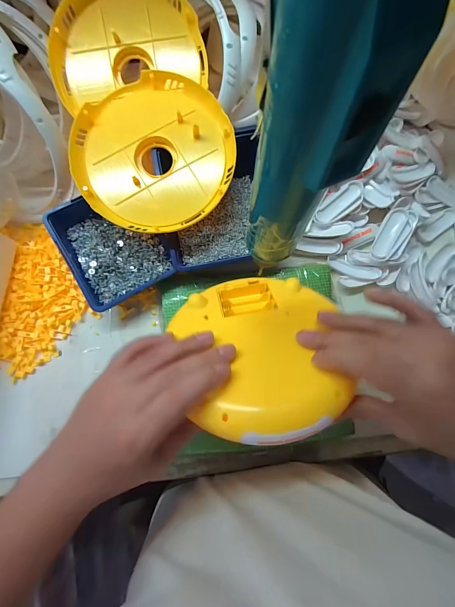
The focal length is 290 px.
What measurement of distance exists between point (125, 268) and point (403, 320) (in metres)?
0.31

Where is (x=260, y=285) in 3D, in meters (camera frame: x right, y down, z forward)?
(0.037, -0.020, 0.323)

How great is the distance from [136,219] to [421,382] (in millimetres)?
312

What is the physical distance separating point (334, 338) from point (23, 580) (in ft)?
0.96

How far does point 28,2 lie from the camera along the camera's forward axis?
13.02 inches

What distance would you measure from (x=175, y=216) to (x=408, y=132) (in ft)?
1.19

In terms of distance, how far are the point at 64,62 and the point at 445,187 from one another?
1.749 feet

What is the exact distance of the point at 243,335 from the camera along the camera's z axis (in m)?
0.26

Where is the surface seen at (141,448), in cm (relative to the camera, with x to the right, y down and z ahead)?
(-5.7, 9.6, 19.1)

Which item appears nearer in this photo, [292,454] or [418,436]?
[418,436]

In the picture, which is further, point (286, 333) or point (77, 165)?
point (77, 165)

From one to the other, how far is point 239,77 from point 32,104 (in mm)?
229

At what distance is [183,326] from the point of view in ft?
0.89

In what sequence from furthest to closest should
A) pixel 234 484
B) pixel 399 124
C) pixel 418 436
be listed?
pixel 399 124, pixel 234 484, pixel 418 436

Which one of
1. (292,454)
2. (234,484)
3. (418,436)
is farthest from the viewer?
(292,454)

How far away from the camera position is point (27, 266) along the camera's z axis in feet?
1.26

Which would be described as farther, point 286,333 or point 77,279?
point 77,279

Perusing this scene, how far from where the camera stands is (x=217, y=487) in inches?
12.64

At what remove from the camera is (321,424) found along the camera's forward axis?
0.21 metres

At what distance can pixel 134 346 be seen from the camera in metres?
0.24

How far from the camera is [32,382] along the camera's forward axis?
37.2 centimetres

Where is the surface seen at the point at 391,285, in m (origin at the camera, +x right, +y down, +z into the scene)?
(0.221, -0.024, 0.385)

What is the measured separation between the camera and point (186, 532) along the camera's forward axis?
27.4 centimetres
